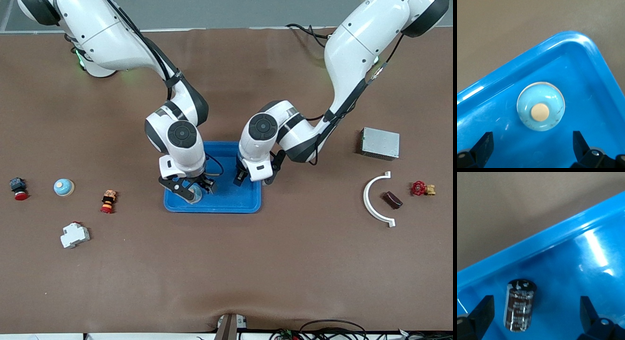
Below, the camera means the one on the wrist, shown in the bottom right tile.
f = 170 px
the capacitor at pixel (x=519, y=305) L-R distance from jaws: 1.6 cm to the left
